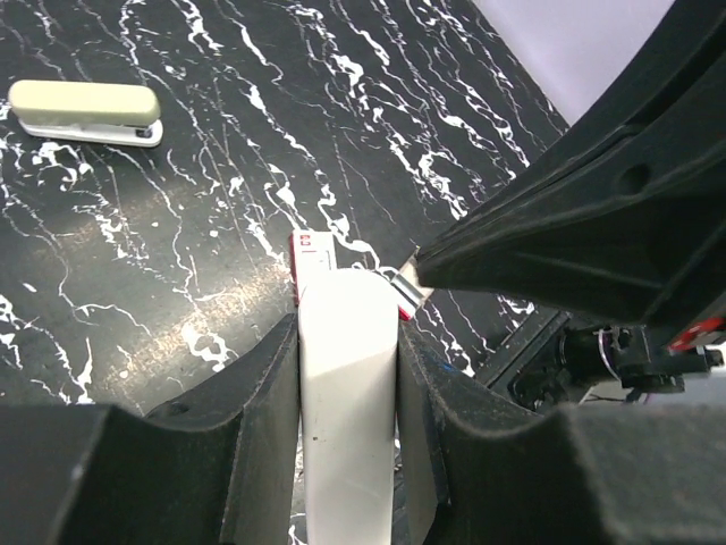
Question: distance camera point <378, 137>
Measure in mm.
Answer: Approximately 493 millimetres.

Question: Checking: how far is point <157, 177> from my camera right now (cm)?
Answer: Depth: 39 centimetres.

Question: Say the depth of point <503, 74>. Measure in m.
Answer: Its depth is about 0.61 metres.

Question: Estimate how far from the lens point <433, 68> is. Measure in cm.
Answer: Estimated at 56 centimetres.

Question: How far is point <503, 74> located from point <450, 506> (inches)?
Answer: About 26 inches.

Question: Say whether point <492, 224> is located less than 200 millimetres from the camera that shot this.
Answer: yes

